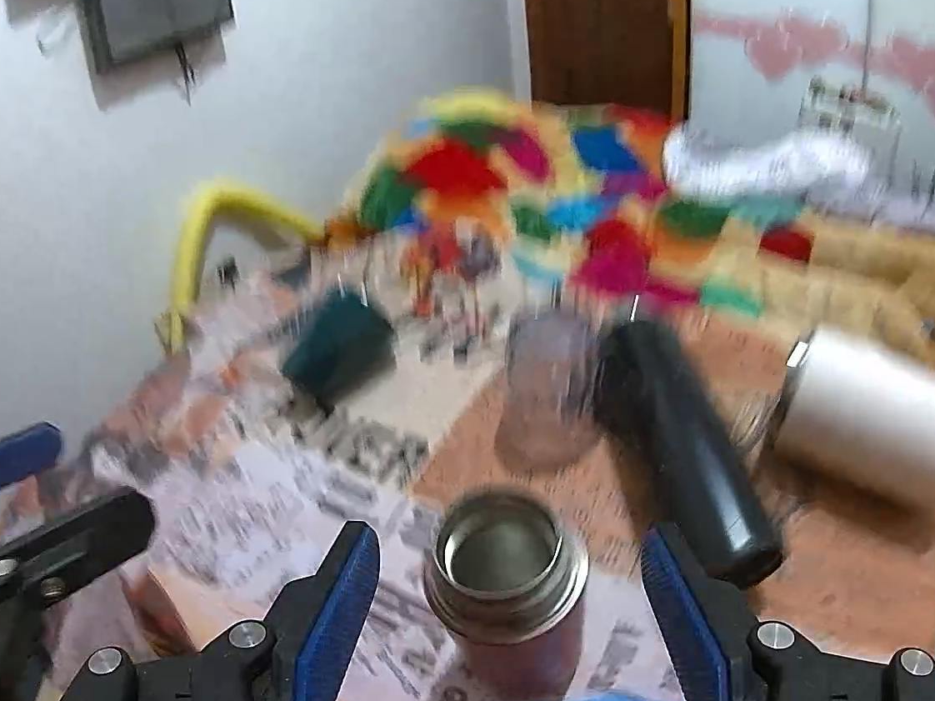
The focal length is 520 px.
Question: Cutting away the image from the top down, is the dark green cup at [337, 350] gone before the red steel cup at [509, 592]?
A: yes
B: no
Answer: A

Question: Taking horizontal pixel position as a number rising toward the right, does the white tumbler score higher than the dark green cup at [337, 350]?
A: no
B: yes
Answer: B

Question: Does a push to the left in the image carry the red steel cup at [509, 592] toward or away from the black flask?
A: away from
B: toward
Answer: A

Question: Scrolling through this picture from its lower end, which of the red steel cup at [509, 592] or the white tumbler do you come across first?
A: the white tumbler
B: the red steel cup
Answer: B

Question: If the arm swaps the places of the dark green cup at [337, 350] and the black flask, which way does the dark green cup at [337, 350] travel in the image, right or left?
A: right
B: left
Answer: A

Question: Counting sideways only, which of the red steel cup at [509, 592] or the white tumbler sits farther from the left side of the frame?
A: the white tumbler
B: the red steel cup
Answer: A

